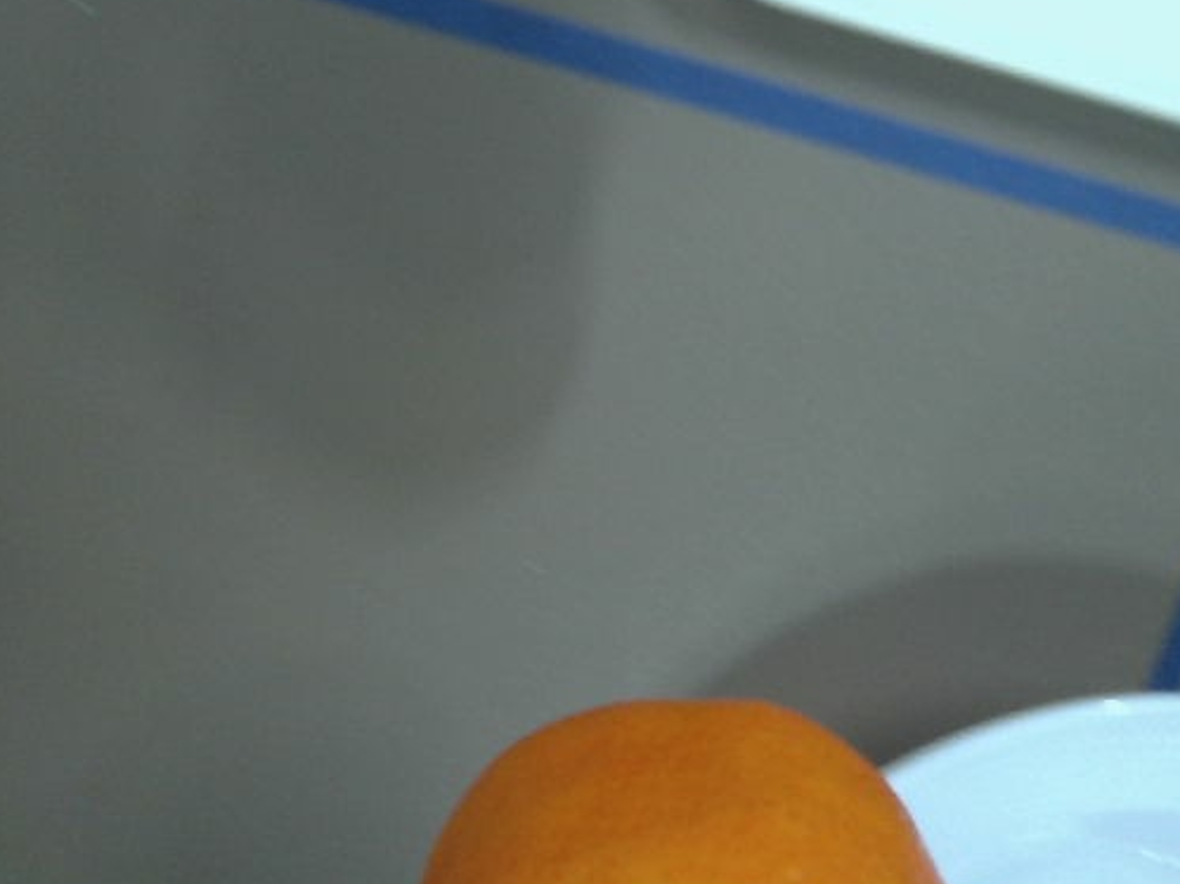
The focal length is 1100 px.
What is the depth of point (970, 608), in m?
0.260
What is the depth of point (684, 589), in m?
0.252
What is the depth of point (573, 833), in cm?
13.7
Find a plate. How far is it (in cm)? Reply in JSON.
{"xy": [1157, 802], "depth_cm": 23.7}
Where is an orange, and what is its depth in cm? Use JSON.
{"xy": [632, 804], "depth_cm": 13.9}
